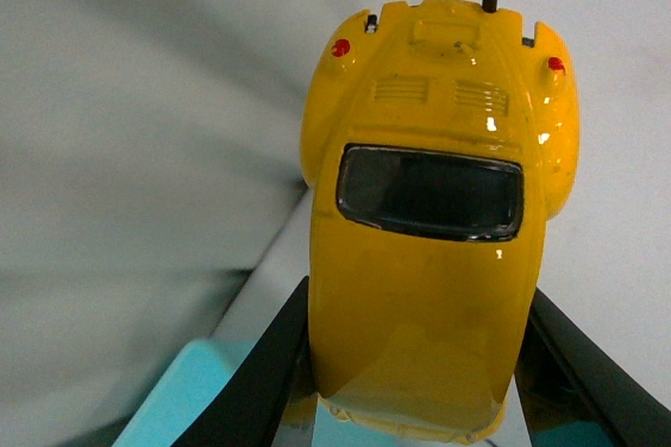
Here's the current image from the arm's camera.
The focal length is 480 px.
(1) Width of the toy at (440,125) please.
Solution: approximately 36 millimeters
